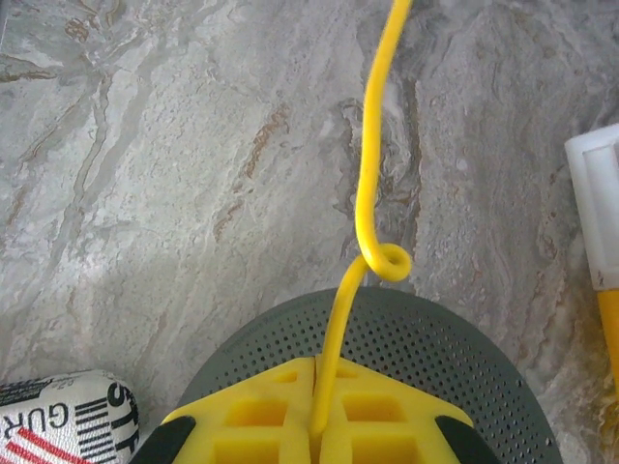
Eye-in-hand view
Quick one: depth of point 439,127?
32.0 centimeters
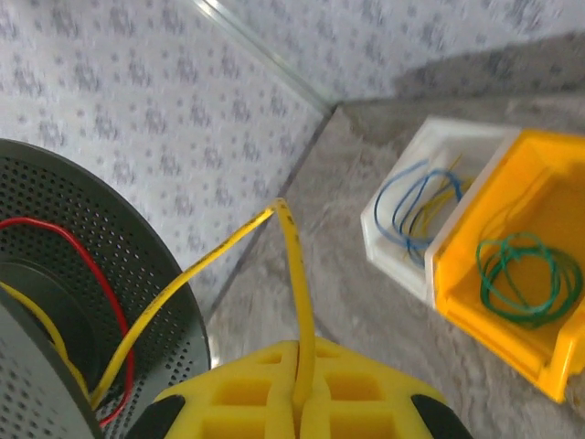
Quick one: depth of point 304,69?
73.6 centimeters
